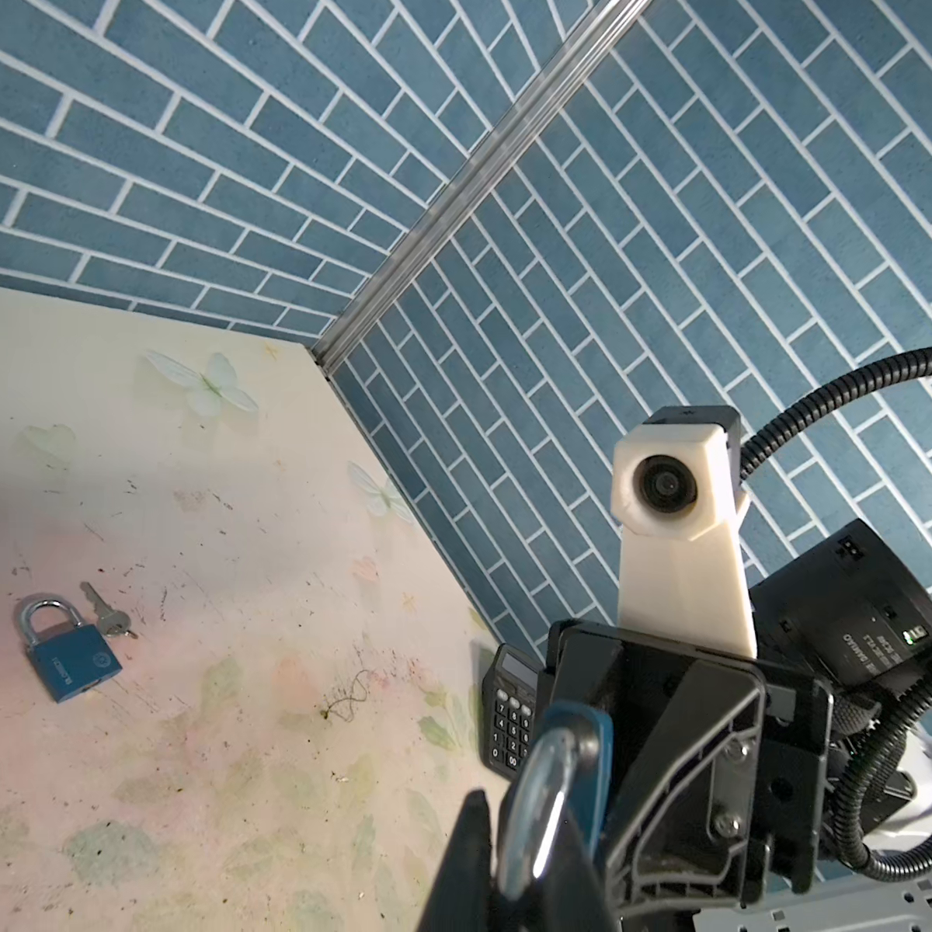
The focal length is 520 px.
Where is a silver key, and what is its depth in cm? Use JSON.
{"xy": [113, 623], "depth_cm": 36.6}
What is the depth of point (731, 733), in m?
0.141
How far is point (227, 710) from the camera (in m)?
0.396
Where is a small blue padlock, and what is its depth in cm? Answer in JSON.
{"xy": [76, 662], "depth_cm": 32.7}
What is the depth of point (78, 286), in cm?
49.5
